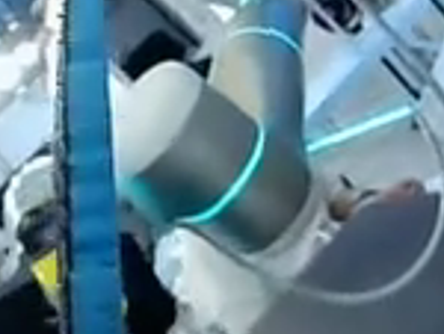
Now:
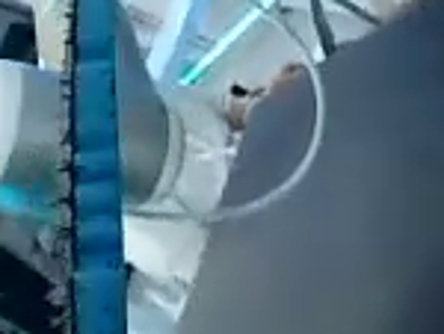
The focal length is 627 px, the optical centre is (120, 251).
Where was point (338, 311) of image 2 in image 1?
out of view
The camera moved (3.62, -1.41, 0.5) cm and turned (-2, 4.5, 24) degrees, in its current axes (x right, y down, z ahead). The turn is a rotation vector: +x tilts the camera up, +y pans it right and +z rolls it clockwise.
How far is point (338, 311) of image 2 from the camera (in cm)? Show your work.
Match in image 1: out of view, so can't triangulate
Depth by eye ≈ 58.1 cm
